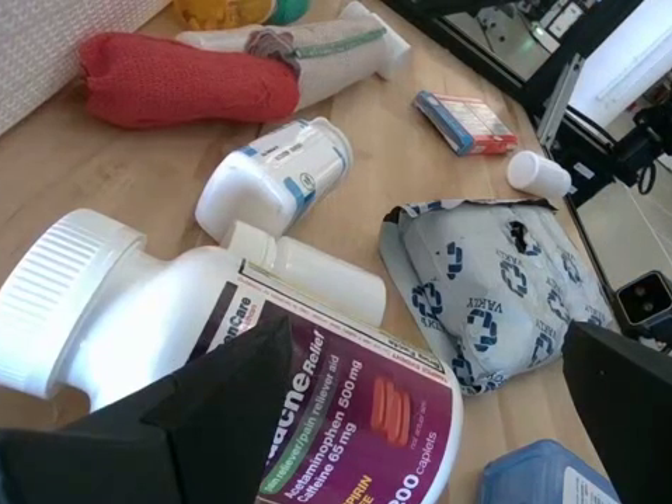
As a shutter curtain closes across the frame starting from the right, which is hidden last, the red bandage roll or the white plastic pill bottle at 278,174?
The red bandage roll

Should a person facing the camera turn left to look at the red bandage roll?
No

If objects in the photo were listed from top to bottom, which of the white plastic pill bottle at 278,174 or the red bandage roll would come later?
The white plastic pill bottle

